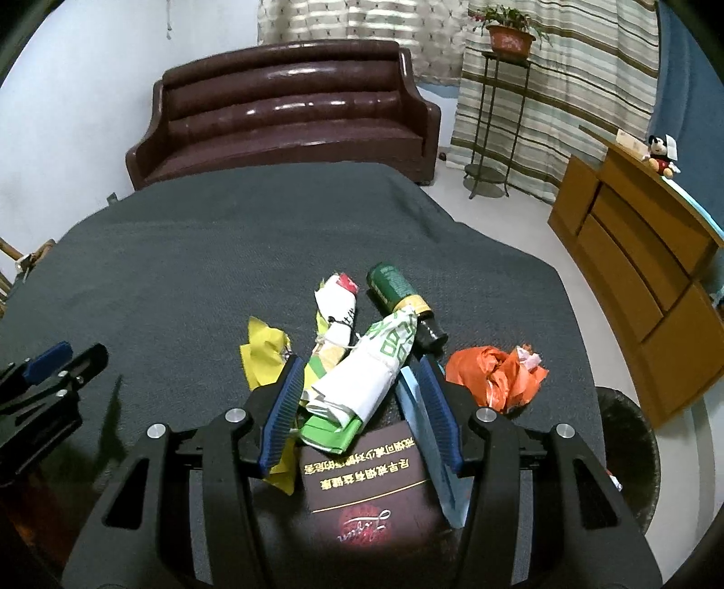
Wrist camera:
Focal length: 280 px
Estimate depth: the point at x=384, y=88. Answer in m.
Close to 1.50 m.
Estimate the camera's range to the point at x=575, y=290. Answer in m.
It's roughly 0.99 m from the lens.
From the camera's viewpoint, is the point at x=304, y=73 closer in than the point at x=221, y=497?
No.
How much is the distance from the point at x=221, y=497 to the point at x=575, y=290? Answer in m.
~1.36 m
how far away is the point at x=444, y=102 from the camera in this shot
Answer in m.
I'd say 1.59 m.
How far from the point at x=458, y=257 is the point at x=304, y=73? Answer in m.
They're about 1.83 m apart.
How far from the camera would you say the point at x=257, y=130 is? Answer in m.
Looks like 1.42 m.
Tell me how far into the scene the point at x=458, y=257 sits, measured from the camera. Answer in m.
Depth: 0.23 m.
